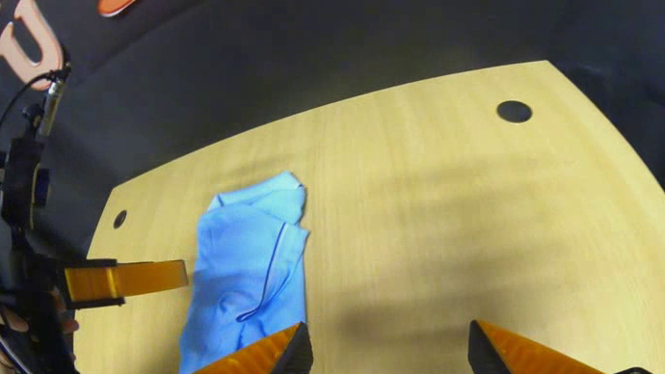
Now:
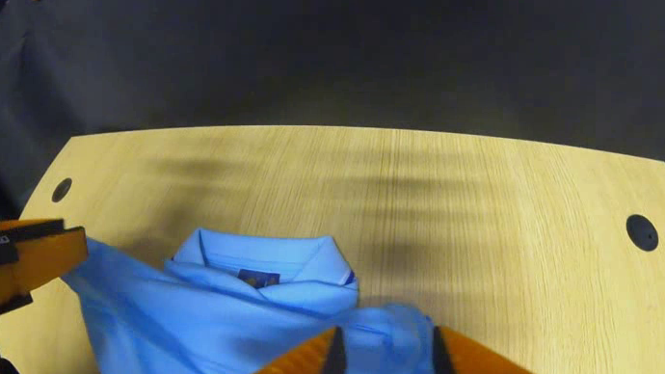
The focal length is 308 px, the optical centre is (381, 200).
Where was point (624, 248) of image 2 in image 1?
[495, 126]
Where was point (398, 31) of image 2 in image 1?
[281, 55]
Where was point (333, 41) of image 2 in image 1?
[254, 72]
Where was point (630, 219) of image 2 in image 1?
[501, 105]
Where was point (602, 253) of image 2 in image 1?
[474, 134]
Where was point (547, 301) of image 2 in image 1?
[427, 172]
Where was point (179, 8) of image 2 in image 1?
[165, 81]
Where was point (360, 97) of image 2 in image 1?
[286, 96]
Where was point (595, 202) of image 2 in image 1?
[466, 103]
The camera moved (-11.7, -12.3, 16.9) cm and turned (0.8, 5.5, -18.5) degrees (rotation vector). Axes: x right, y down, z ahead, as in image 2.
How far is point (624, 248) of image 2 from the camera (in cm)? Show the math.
In image 1: (495, 126)
Lens distortion: too large to triangulate
Estimated depth ≈ 26.3 cm
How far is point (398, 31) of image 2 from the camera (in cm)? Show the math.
In image 1: (281, 55)
Lens distortion: too large to triangulate
Estimated depth ≈ 22.3 cm
